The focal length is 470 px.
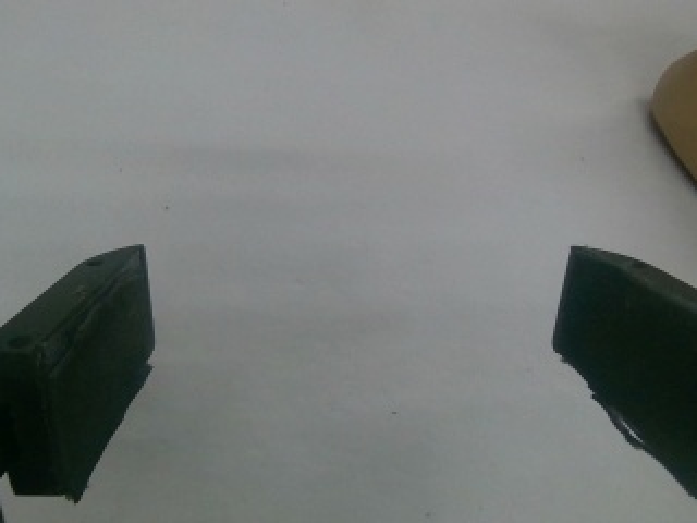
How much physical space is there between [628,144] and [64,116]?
0.23m

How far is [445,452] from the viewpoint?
5.01 inches

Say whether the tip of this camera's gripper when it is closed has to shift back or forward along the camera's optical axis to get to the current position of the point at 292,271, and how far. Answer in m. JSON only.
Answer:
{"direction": "forward", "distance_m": 0.032}

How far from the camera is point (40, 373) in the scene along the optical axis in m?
0.06

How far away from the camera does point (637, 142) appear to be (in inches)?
8.51

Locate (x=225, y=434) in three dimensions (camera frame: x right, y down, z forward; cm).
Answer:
(-3.1, 4.4, 11.6)

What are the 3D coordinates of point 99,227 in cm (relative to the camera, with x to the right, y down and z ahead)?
(-7.5, -1.0, 13.6)

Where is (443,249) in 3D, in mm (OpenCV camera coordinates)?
(31, -4, 162)

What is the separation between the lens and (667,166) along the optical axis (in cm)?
21.3

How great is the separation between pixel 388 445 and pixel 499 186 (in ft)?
0.35

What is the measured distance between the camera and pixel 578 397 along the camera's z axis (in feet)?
0.48

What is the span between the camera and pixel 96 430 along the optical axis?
71mm

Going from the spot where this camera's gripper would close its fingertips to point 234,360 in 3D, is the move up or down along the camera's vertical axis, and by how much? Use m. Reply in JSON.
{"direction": "down", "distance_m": 0.025}

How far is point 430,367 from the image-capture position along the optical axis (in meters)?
0.14

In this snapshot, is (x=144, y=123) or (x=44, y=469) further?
(x=144, y=123)

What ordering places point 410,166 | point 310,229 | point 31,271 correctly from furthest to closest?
1. point 410,166
2. point 310,229
3. point 31,271

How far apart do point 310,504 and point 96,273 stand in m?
0.07

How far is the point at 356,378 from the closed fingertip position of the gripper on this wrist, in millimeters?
36

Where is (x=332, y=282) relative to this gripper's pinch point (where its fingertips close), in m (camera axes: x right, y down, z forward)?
(-0.005, 0.004, 0.033)

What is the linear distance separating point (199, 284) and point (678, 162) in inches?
8.15

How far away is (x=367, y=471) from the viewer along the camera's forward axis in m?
0.12

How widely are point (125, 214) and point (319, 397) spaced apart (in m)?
0.08

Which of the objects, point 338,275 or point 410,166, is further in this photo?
point 410,166

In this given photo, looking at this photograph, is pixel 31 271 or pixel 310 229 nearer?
pixel 31 271

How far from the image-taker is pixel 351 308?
0.468 feet

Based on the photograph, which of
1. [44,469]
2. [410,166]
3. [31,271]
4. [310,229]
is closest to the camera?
[44,469]

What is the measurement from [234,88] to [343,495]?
145 mm
